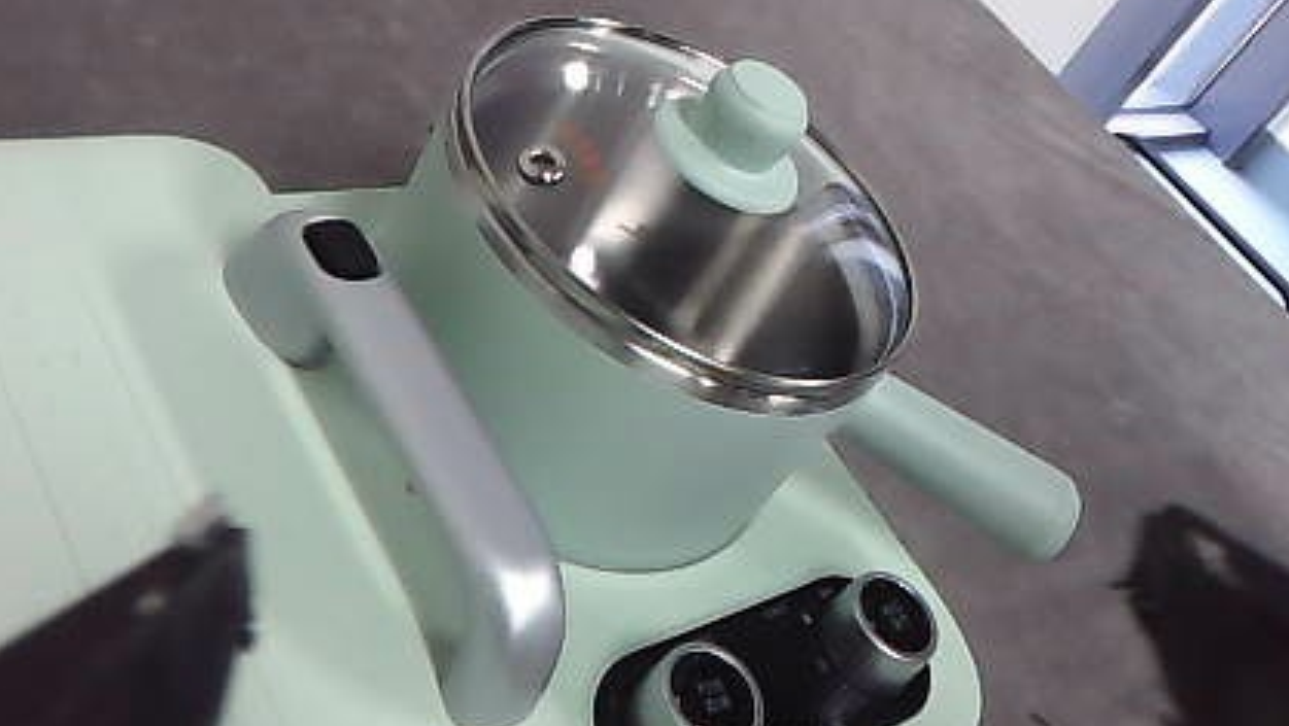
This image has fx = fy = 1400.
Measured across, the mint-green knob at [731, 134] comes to 4.1 cm.
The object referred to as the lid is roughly 15.2 cm long.
